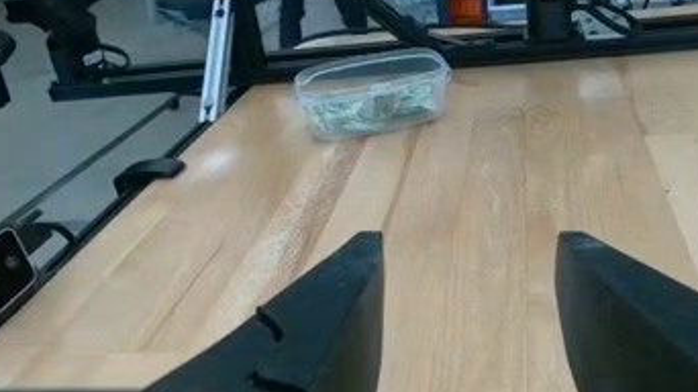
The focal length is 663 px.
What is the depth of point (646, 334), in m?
0.074
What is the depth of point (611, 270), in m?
0.088
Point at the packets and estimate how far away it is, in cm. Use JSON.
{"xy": [374, 96], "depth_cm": 61.9}
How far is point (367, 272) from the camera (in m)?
0.088
